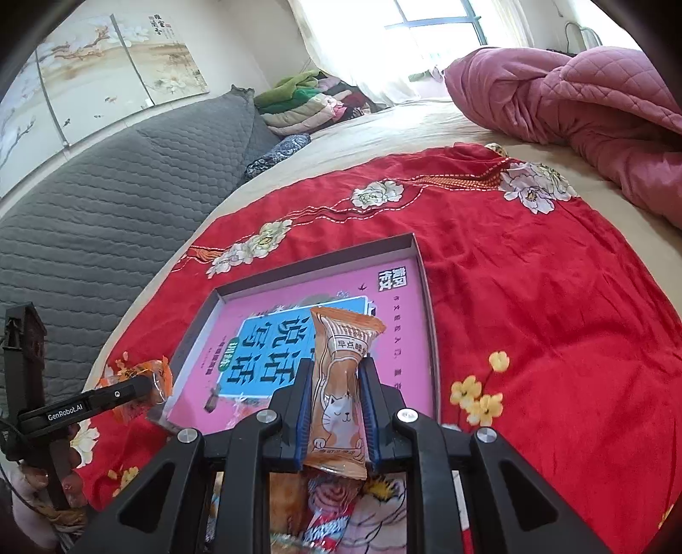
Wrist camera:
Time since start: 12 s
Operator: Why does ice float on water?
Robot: Ice floats because it is less dense than liquid water.
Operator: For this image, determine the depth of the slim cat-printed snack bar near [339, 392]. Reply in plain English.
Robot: The photo places the slim cat-printed snack bar near [339, 392] at a depth of 4.4 in.
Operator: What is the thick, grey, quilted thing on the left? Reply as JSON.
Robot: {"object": "padded headboard"}
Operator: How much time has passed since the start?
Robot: 12 seconds have passed since the start.
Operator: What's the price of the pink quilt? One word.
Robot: Unknown
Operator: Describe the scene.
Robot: A gripper holds a wrapped snack above a bed, where a red floral cloth is spread out under a shallow box and more snack packets. Folded clothes and a bundled pink quilt lie farther back, near a bright window with sheer curtains. Painted panels hang on the wall to the left.
